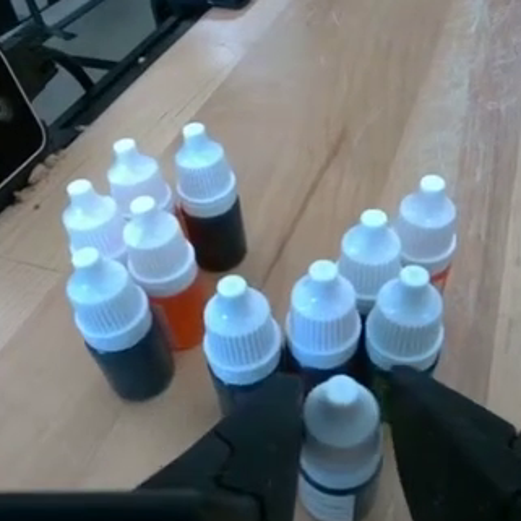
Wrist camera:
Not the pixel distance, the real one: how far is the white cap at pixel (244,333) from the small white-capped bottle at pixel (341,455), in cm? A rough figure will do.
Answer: 3 cm
